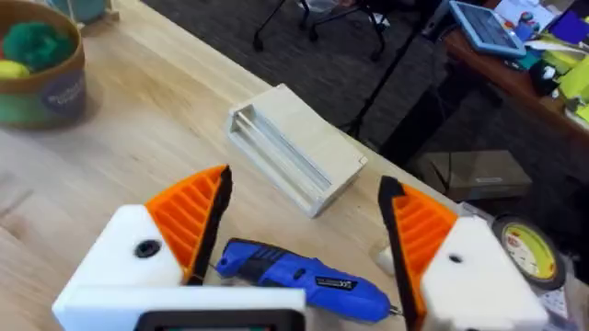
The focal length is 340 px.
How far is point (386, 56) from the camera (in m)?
2.53
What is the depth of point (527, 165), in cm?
225.5
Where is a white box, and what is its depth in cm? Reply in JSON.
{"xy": [294, 156], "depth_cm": 47.7}
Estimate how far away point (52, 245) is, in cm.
35.5
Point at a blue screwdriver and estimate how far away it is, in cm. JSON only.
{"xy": [304, 276], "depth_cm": 37.3}
